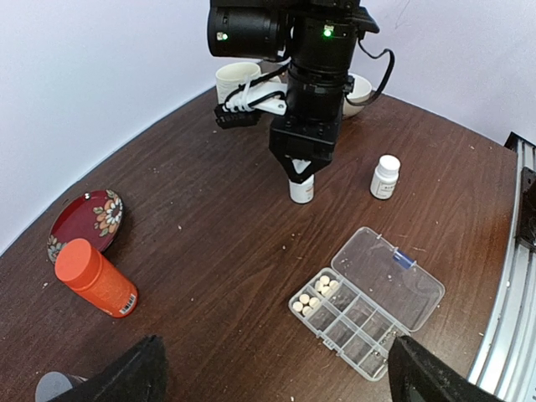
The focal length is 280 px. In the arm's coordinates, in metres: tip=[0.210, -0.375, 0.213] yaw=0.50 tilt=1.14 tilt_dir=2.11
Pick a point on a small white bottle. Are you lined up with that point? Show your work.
Small white bottle: at (386, 173)
Going straight down, the gripper lands at: (294, 392)
Error right in the image ≈ 0.129 m
Error up in the image ≈ 0.246 m
Image right, in the arm's axes = (cos(yaw), sin(yaw)) = (cos(0.50), sin(0.50)) = (0.878, 0.479)
Image up, in the arm's axes = (-sin(yaw), cos(yaw)) = (-0.479, 0.878)
Move = error right × image right + error up × image up = 0.129 × (0.878, 0.479) + 0.246 × (-0.479, 0.878) = (-0.005, 0.278) m
Goal = tip + move = (0.210, -0.375) + (-0.005, 0.278) = (0.205, -0.097) m
Distance to move = √((-0.005)² + 0.278²) = 0.278 m
Lined up (within 0.02 m)? 0.278 ≥ 0.02, so no
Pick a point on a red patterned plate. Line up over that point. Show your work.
Red patterned plate: at (92, 218)
Going straight down, the gripper lands at: (294, 392)
Error right in the image ≈ -0.327 m
Error up in the image ≈ 0.228 m
Image right, in the arm's axes = (cos(yaw), sin(yaw)) = (cos(0.50), sin(0.50)) = (0.878, 0.479)
Image up, in the arm's axes = (-sin(yaw), cos(yaw)) = (-0.479, 0.878)
Move = error right × image right + error up × image up = -0.327 × (0.878, 0.479) + 0.228 × (-0.479, 0.878) = (-0.396, 0.044) m
Goal = tip + move = (0.210, -0.375) + (-0.396, 0.044) = (-0.186, -0.331) m
Distance to move = √((-0.396)² + 0.044²) = 0.398 m
Lined up to begin with (within 0.02 m)? 0.398 ≥ 0.02, so no
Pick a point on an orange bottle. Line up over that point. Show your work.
Orange bottle: at (82, 268)
Going straight down, the gripper lands at: (294, 392)
Error right in the image ≈ -0.202 m
Error up in the image ≈ 0.083 m
Image right, in the arm's axes = (cos(yaw), sin(yaw)) = (cos(0.50), sin(0.50)) = (0.878, 0.479)
Image up, in the arm's axes = (-sin(yaw), cos(yaw)) = (-0.479, 0.878)
Move = error right × image right + error up × image up = -0.202 × (0.878, 0.479) + 0.083 × (-0.479, 0.878) = (-0.217, -0.024) m
Goal = tip + move = (0.210, -0.375) + (-0.217, -0.024) = (-0.007, -0.399) m
Distance to move = √((-0.217)² + (-0.024)²) = 0.218 m
Lined up to begin with (within 0.02 m)? 0.218 ≥ 0.02, so no
